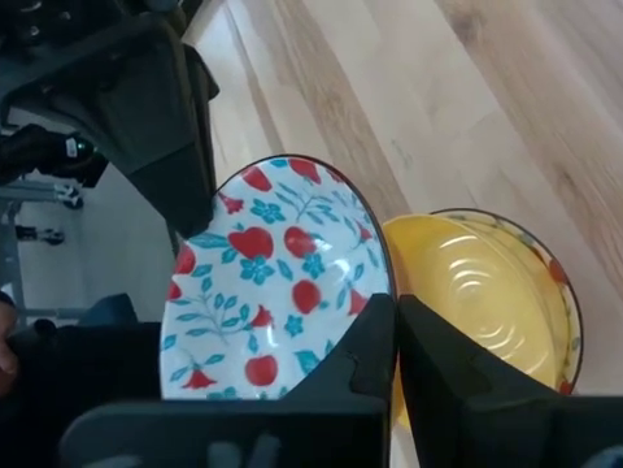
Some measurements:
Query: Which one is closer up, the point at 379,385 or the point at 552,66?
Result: point at 379,385
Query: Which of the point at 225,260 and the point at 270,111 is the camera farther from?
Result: point at 270,111
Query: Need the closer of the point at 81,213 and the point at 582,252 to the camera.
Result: point at 582,252
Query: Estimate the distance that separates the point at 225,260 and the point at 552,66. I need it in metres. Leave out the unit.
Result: 0.209
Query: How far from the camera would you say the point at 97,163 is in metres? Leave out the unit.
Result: 0.706
